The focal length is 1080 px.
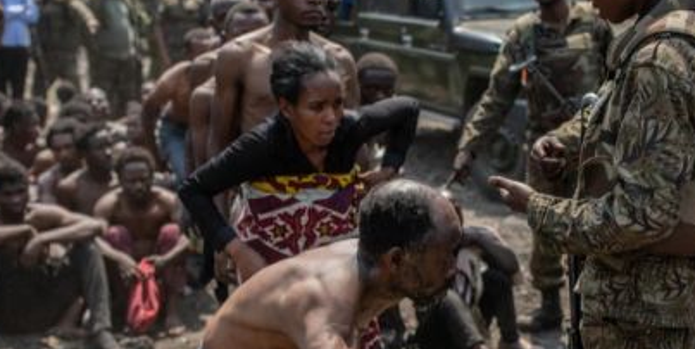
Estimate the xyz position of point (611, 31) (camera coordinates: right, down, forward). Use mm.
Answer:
(1166, -630, 4727)

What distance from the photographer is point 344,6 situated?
1090 centimetres

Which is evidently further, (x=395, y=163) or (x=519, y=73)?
(x=519, y=73)

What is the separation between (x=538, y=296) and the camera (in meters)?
6.09

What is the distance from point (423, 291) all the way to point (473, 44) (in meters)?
6.05

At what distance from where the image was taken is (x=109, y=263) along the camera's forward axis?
6020 mm

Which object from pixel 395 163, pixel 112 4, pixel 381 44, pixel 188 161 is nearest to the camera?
pixel 395 163

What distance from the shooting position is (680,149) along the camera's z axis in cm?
238

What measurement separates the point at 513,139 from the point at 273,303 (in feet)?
17.9

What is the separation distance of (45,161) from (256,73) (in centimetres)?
391

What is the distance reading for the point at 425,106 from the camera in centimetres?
933

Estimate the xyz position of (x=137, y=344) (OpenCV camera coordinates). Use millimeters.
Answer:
(-1054, 854, 5504)

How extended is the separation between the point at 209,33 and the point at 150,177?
1909 millimetres

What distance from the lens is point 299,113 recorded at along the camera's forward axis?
10.6ft

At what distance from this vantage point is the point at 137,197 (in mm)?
6176

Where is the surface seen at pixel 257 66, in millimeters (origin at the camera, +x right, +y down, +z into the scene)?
(-327, -395, 3999)

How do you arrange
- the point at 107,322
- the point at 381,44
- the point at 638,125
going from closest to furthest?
1. the point at 638,125
2. the point at 107,322
3. the point at 381,44

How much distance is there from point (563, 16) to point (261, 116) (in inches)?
84.3

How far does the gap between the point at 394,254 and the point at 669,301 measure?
0.71 metres

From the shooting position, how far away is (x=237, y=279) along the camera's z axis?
12.1 feet

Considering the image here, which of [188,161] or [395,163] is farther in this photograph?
[188,161]

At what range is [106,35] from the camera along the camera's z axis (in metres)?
11.4

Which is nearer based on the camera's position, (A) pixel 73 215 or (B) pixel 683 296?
(B) pixel 683 296
